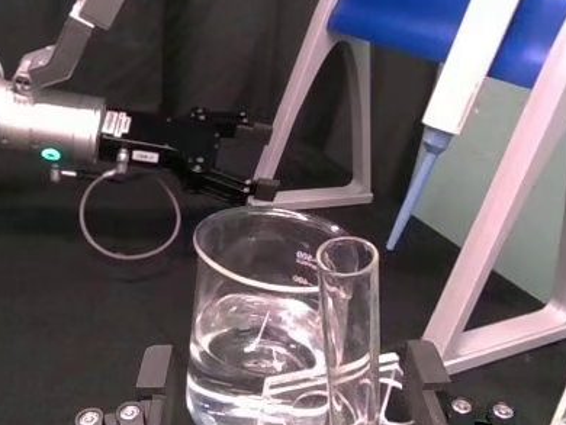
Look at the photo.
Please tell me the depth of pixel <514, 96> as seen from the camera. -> approx. 90.4 centimetres
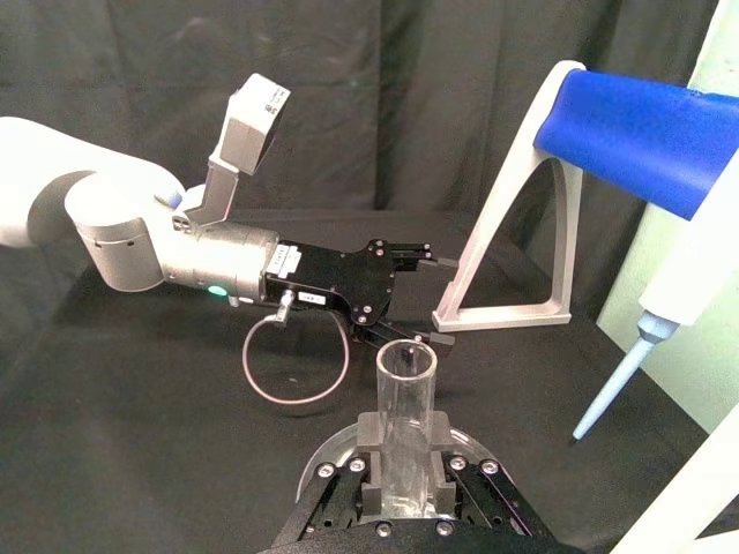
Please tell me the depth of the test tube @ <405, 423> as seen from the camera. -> approx. 13.5 centimetres
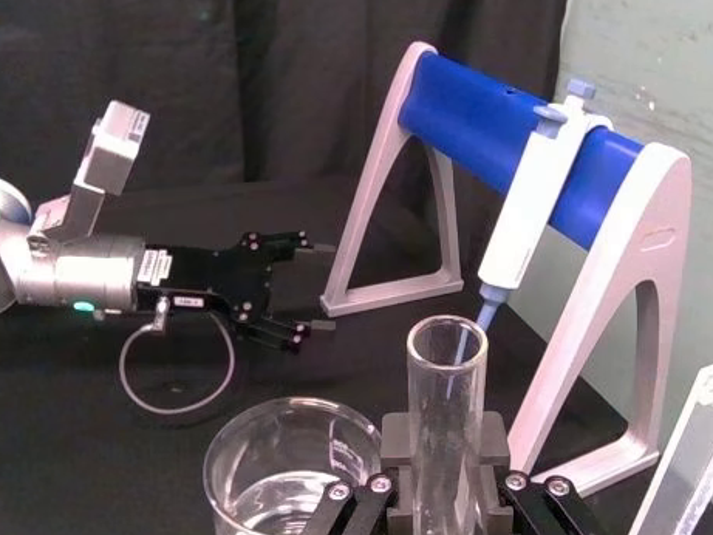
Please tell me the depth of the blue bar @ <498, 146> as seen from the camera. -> approx. 43.4 centimetres
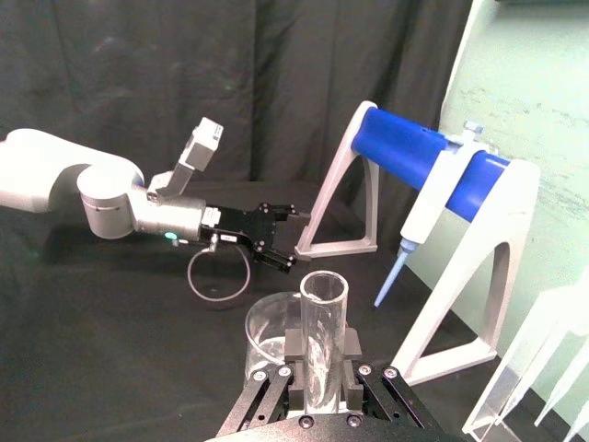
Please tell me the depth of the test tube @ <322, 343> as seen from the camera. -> approx. 13.3 centimetres
